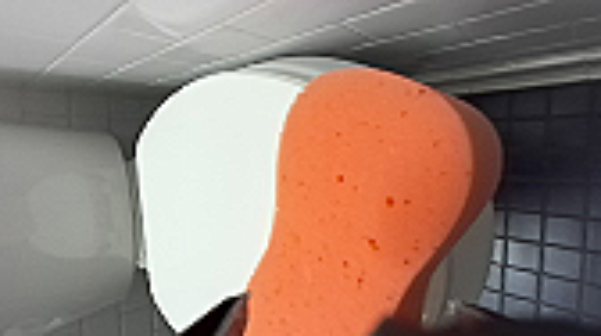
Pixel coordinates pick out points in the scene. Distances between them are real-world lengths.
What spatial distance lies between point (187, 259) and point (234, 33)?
28.9 centimetres

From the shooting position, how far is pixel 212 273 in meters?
0.380

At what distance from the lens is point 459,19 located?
0.928 ft

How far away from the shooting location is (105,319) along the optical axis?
73.5 cm

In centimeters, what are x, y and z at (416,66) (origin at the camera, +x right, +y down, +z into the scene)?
(18.1, -15.2, 45.3)

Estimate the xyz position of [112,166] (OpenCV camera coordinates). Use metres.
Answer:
(-0.321, -0.008, 0.558)

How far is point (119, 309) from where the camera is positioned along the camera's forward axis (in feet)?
2.485

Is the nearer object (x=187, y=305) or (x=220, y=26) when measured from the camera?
(x=220, y=26)

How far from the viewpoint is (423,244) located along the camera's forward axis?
0.140m

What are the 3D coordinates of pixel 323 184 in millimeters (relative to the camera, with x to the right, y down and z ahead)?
(18, 7, 174)

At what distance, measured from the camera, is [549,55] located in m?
0.396

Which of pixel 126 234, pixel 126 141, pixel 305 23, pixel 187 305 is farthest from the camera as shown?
pixel 126 141

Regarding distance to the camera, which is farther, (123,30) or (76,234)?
(76,234)

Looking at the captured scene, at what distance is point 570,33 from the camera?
12.65 inches

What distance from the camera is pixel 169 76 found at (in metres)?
0.533

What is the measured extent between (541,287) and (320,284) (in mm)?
552

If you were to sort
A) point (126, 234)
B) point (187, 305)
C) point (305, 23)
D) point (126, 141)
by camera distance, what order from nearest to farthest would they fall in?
point (305, 23), point (187, 305), point (126, 234), point (126, 141)

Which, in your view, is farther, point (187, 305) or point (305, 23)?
point (187, 305)

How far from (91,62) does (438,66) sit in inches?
19.62

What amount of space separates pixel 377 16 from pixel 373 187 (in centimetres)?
19.3

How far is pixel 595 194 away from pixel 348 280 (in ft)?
1.745

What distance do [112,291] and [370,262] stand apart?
22.74 inches

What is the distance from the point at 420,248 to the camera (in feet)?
0.464
